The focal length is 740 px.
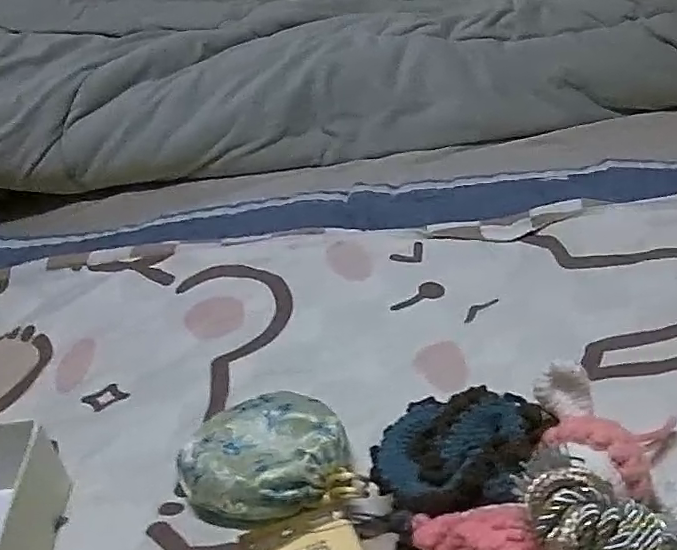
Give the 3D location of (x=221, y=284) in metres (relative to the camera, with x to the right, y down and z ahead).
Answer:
(-0.084, 0.005, 0.532)

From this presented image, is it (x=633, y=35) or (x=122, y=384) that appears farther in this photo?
(x=633, y=35)

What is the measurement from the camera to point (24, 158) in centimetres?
72.9

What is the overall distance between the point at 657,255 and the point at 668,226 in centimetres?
3.5

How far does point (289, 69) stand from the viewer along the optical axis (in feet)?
2.377

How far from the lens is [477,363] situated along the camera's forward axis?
42.6 centimetres

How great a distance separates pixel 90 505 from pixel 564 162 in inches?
18.80

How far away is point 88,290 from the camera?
556 mm

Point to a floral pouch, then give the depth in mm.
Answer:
(263, 456), 360 mm

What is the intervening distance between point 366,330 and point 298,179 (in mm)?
265

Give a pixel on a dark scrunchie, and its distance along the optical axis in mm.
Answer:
[455, 449], 315 mm

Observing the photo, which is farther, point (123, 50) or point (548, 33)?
point (123, 50)

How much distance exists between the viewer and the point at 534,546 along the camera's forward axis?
26.6 centimetres

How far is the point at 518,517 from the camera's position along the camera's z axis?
0.278 metres

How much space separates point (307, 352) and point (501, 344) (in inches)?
4.71

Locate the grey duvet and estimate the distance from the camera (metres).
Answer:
(455,10), 0.740 metres

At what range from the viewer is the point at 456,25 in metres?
0.722

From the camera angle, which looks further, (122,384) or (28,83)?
(28,83)

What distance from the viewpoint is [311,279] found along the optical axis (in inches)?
20.43

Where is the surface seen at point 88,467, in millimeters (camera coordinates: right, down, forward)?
(-150, 107, 413)
